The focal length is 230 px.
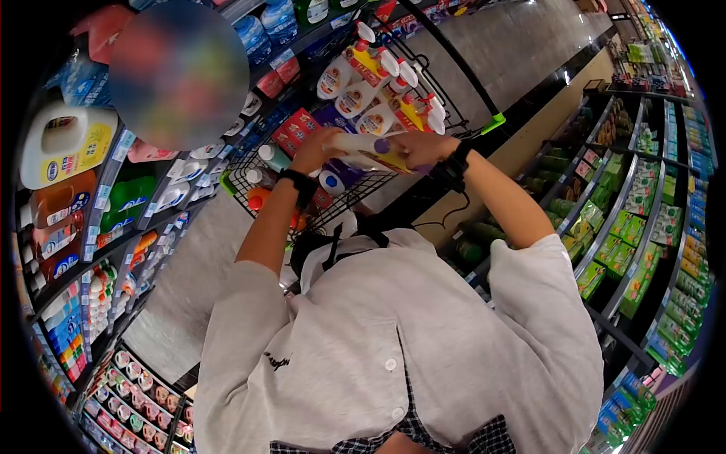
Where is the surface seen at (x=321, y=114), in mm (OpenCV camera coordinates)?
(-183, -435, 817)

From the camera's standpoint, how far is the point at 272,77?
0.655m

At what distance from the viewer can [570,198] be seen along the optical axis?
117.5cm

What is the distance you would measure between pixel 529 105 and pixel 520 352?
7.579 ft

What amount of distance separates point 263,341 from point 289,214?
0.252 meters

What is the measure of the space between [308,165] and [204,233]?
4.708 ft

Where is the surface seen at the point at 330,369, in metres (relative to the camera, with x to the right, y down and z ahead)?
(-0.034, 0.126, 0.175)

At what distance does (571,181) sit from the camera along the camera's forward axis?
1205 millimetres

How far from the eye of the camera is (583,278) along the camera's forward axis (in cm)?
71.3

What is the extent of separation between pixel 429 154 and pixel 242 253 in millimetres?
375

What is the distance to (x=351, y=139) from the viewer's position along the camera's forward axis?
1.510ft

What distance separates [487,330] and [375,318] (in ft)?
0.390

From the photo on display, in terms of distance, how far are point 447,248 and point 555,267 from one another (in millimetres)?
1467

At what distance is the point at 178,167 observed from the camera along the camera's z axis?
56.8 centimetres

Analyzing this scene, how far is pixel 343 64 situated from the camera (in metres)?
0.572

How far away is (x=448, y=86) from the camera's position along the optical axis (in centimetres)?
142.9

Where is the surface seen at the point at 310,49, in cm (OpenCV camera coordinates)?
(-22.5, -68.7, 69.2)

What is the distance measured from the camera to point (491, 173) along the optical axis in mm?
329
